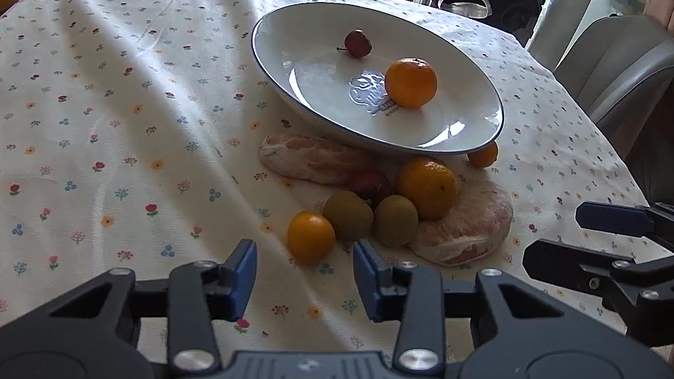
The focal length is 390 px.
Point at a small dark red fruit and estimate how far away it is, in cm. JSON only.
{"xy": [358, 46], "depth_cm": 33.2}
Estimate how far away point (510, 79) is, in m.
0.41
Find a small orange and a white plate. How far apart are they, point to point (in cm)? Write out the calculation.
Small orange: pixel (410, 78), depth ≈ 28.6 cm
White plate: pixel (335, 90), depth ≈ 29.7 cm
Gap in the image plane ≈ 5.8 cm
Depth gap = 29.7 - 28.6 = 1.1 cm
Total distance = √(gap in the image plane² + depth gap²) = √(5.8² + 1.1²) = 5.9 cm
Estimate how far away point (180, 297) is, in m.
0.08
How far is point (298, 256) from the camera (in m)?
0.19
